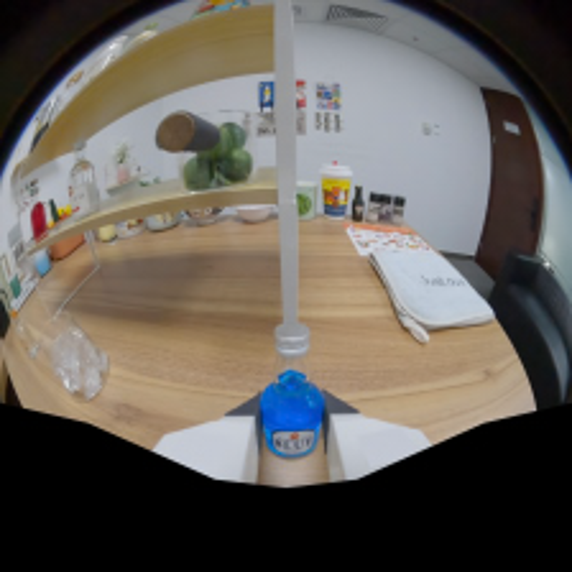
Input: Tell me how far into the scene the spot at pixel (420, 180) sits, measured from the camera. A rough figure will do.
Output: Roughly 65 inches.
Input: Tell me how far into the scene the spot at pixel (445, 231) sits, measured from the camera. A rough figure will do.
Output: Roughly 75 inches.
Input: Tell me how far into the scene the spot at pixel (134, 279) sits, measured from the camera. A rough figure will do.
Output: Roughly 14 inches.
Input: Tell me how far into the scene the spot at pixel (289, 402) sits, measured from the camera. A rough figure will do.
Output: Roughly 4 inches.
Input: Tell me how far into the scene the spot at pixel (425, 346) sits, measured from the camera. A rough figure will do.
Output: Roughly 9 inches.
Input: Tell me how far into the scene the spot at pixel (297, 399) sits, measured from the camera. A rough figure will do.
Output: Roughly 4 inches.
